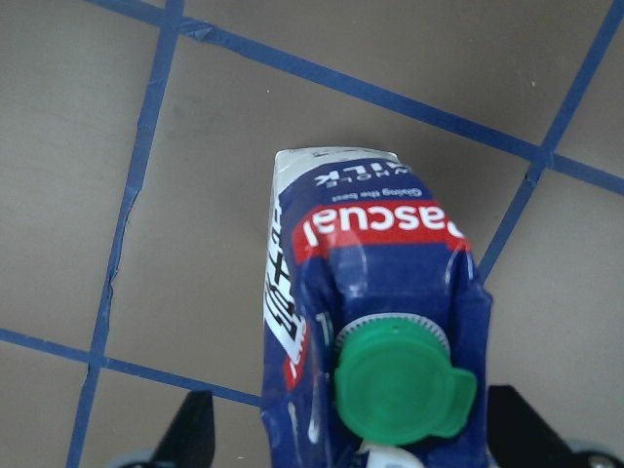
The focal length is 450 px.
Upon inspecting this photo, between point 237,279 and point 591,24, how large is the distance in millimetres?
264

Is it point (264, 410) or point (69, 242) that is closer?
point (264, 410)

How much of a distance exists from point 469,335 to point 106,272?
0.855ft

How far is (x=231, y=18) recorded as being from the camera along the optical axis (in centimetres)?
25.2

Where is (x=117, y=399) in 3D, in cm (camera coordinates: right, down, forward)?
(-14.9, 12.5, 34.2)

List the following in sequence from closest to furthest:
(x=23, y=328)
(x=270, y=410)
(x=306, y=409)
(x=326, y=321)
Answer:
(x=326, y=321) < (x=306, y=409) < (x=270, y=410) < (x=23, y=328)

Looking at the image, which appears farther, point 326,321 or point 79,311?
point 79,311

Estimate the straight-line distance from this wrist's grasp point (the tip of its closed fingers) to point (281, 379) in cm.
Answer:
2.5

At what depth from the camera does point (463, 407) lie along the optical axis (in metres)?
0.11

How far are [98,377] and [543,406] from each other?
13.39 inches

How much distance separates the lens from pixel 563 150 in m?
0.28

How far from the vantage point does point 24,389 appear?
1.106 feet

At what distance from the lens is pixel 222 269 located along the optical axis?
0.31m

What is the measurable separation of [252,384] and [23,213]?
0.20 meters

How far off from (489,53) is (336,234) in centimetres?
19.9

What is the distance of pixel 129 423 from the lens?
1.150 ft

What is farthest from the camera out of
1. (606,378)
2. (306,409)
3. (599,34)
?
(606,378)

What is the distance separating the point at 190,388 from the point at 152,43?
239 millimetres

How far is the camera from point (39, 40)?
253 millimetres

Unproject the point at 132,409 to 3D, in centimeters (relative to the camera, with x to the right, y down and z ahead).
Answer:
(-13.9, 13.4, 34.6)

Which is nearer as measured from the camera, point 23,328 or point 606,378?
point 23,328

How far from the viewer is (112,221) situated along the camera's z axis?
11.50 inches

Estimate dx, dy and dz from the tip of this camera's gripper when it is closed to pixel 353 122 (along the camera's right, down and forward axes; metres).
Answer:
(0.012, -0.125, 0.113)

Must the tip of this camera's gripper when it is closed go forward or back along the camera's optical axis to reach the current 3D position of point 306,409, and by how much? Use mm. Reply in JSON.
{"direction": "back", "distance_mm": 25}

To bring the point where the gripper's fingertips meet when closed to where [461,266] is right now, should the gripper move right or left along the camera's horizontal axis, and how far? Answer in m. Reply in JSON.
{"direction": "right", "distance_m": 0.027}

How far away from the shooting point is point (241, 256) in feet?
0.99

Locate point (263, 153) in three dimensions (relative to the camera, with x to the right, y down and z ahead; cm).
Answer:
(-3.1, -4.9, 27.9)
